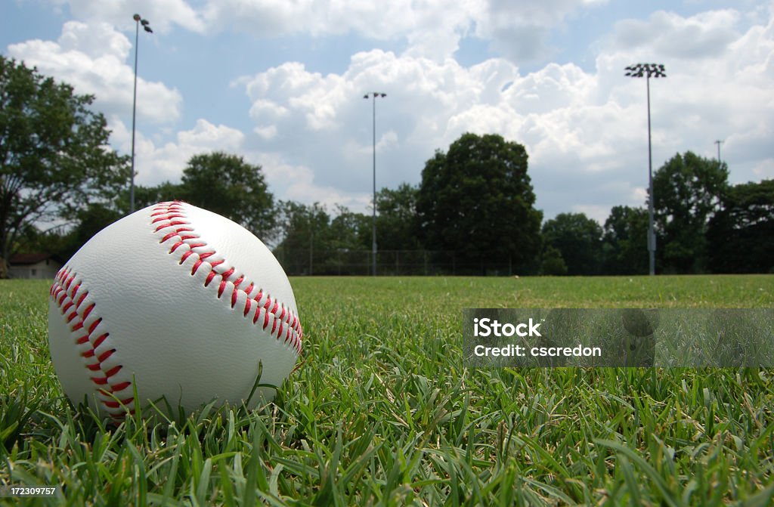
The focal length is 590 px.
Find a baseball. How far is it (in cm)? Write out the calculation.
Location: (171, 315)
Endpoints: (49, 322), (295, 306)
Size in pixels = √((295 - 49)² + (322 - 306)²) = 247 px
True size ≈ 7.3 cm
Depth = focal length · true size / size in pixels = 590 · 7.3 / 247 = 17.4 cm
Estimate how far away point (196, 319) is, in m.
0.171
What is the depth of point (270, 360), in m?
0.186
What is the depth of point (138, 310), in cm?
17.0
